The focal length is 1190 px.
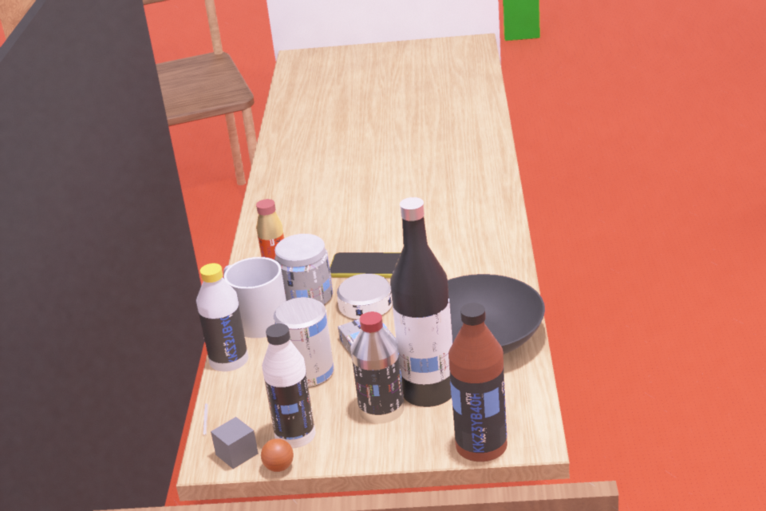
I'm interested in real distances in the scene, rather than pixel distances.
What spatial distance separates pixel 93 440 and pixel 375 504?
1181 millimetres

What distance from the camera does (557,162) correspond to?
383.7cm

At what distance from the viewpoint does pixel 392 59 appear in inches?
105.92

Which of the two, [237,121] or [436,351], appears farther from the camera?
[237,121]

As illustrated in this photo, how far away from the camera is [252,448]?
61.95 inches

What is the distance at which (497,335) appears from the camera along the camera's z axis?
5.753 ft

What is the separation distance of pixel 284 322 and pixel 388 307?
0.772 feet

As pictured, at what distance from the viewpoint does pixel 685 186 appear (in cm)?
363.0

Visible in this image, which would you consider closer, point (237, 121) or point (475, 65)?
point (475, 65)

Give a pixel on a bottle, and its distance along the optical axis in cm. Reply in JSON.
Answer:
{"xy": [477, 389], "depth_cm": 146.9}

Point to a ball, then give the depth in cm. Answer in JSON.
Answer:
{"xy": [277, 455], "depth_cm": 152.6}

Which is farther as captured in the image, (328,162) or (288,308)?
(328,162)

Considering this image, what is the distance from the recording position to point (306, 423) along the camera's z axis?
157.8 cm

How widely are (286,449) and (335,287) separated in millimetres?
430

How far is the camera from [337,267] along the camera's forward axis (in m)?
1.948

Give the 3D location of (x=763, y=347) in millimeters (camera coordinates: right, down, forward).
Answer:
(935, 227, 2924)

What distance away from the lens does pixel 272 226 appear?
1892mm

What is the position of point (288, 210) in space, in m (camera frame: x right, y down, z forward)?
(-0.170, -0.081, 2.142)

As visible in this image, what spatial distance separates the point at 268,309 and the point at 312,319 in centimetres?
16.3
